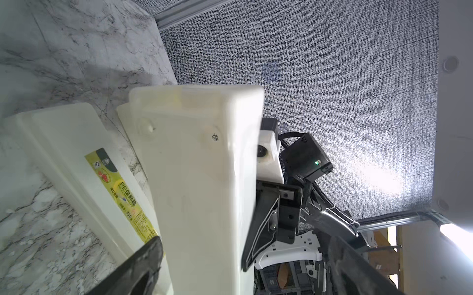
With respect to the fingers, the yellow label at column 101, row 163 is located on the left.
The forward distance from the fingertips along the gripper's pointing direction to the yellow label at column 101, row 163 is 6.3 in.
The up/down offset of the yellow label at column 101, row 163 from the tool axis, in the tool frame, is 1.8 in down.
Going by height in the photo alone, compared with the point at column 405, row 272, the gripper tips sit higher.
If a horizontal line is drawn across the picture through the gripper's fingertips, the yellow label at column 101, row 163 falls above it.
